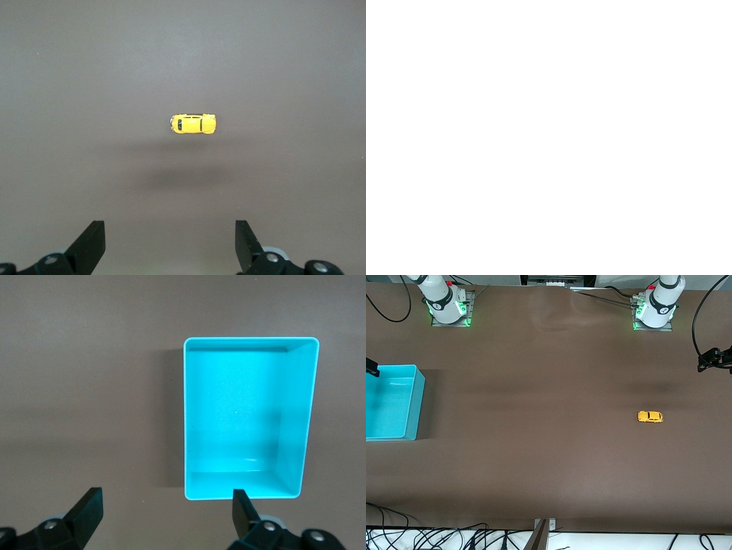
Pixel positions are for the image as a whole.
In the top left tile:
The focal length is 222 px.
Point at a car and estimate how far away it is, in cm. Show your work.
Location: (194, 124)
Edge pixels: (170, 124), (216, 124)
Apparent size = 216 - 170 = 46 px
Real size ~ 10.9 cm
Depth = focal length * real size / apparent size = 222 * 10.9 / 46 = 52.6 cm
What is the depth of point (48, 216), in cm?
59.6
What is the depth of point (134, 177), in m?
0.576
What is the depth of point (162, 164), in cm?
57.0
